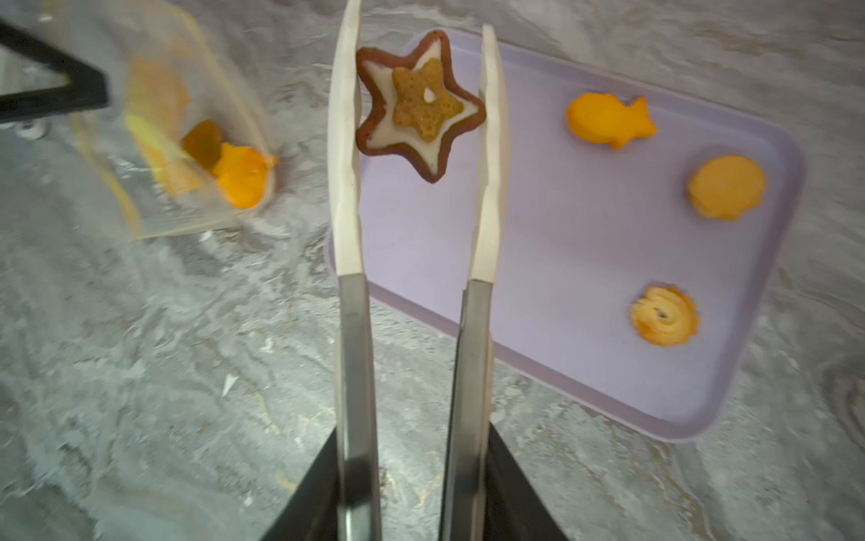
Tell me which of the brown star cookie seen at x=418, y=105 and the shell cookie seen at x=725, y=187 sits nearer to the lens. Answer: The brown star cookie is nearer the lens.
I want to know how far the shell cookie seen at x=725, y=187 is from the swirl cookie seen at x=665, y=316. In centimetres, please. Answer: They're about 9.2 centimetres apart.
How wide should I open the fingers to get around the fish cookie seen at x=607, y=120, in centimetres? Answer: Probably around 3.5 centimetres.
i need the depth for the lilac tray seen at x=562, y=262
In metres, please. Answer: 0.237 metres or so.
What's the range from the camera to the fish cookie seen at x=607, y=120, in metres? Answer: The fish cookie seen at x=607, y=120 sits about 0.226 metres away.
